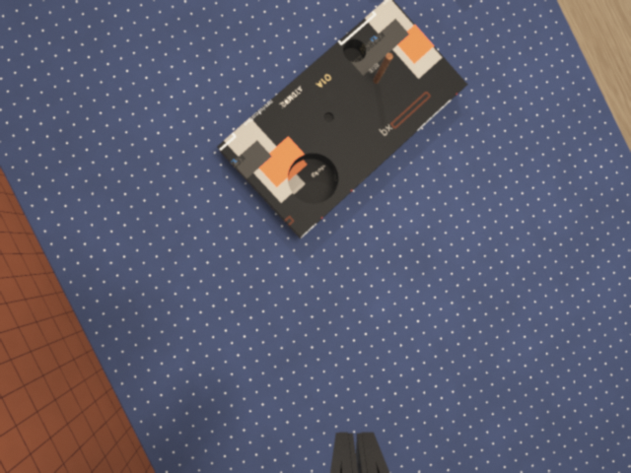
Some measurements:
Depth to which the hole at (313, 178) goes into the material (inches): 0.9
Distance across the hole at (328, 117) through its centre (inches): 0.4
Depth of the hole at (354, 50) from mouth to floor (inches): 0.6
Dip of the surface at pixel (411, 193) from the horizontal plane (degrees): 0
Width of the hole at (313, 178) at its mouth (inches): 1.8
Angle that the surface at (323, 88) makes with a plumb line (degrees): 90
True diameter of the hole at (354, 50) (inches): 0.9
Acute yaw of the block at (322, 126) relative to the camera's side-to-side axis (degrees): 43
